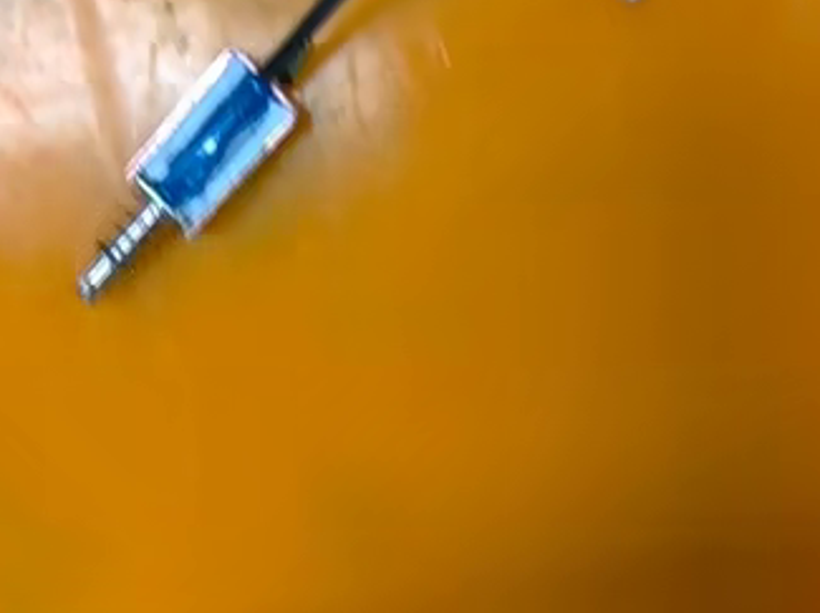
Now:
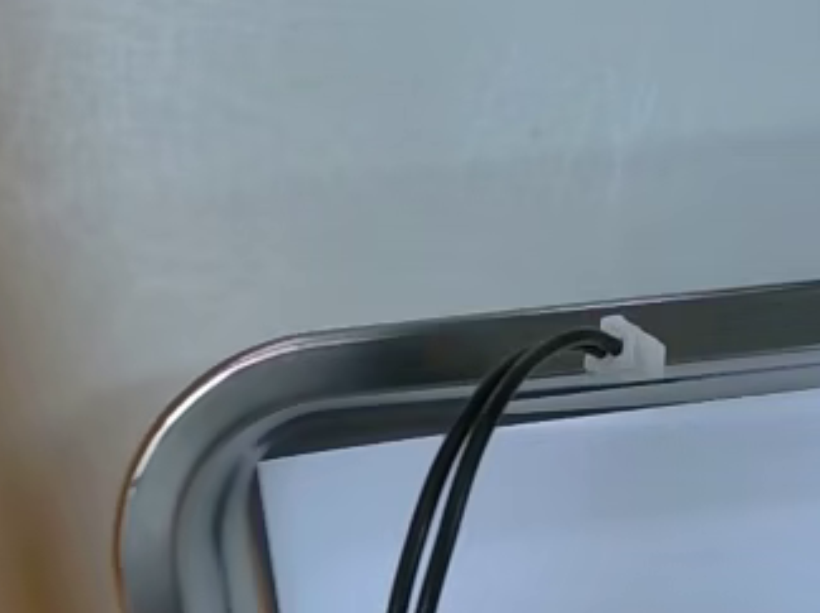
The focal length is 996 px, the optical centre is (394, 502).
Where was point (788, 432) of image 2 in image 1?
out of view
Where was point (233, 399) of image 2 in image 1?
out of view
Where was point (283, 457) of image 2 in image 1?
out of view
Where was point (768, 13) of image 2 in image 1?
out of view
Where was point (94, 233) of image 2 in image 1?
out of view
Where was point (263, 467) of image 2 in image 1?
out of view
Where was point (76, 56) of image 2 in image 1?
out of view
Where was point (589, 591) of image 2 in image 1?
out of view
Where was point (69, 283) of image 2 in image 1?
out of view
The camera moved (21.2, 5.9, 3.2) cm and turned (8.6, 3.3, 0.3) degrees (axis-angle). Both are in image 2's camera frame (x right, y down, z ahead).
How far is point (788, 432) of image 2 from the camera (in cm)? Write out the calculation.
Match in image 1: out of view, so can't triangulate
Depth ≈ 20.7 cm
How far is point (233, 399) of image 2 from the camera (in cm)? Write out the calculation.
Match in image 1: out of view, so can't triangulate
Depth ≈ 16.9 cm
